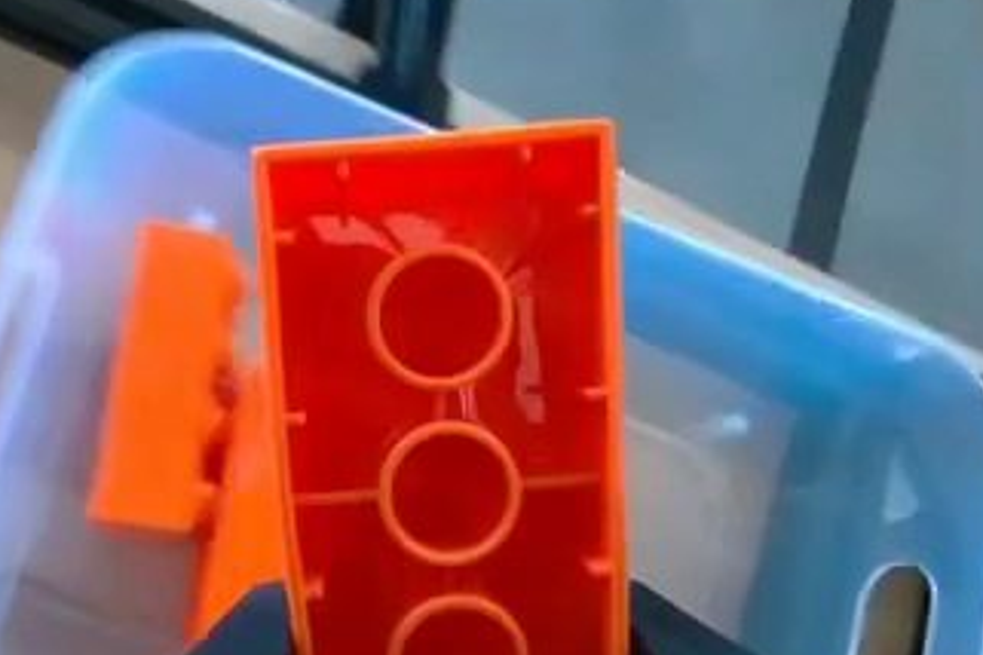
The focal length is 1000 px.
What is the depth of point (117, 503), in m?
0.20
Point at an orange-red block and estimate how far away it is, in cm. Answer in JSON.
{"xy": [442, 307], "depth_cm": 9.1}
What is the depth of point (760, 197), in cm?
128.4
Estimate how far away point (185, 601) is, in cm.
23.4
